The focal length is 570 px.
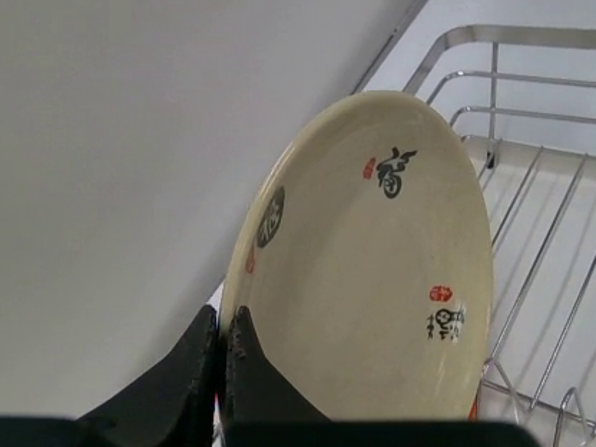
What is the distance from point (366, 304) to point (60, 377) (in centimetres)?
26.5

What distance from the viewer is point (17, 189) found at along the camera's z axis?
0.314 metres

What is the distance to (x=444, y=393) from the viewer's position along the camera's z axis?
0.230 metres

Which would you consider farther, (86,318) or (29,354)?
(86,318)

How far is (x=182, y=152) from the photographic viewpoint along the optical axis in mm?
428

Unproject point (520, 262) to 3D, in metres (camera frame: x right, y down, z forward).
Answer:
(0.155, 0.028, 0.407)

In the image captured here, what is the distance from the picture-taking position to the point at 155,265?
43.2 cm

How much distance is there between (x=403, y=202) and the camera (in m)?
0.212

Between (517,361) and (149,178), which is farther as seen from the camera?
(149,178)

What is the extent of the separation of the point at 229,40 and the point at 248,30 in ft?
0.081

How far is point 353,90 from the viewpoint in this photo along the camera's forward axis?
0.647 m

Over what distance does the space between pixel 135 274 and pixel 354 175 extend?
0.881ft

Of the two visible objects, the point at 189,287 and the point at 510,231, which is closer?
the point at 510,231

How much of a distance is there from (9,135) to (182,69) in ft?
0.474

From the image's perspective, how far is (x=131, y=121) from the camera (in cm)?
37.7

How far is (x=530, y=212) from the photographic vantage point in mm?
433

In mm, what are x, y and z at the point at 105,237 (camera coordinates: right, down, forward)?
(-134, 9, 380)

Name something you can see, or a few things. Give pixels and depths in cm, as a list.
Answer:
- cream plate [376, 280]: 20.8 cm
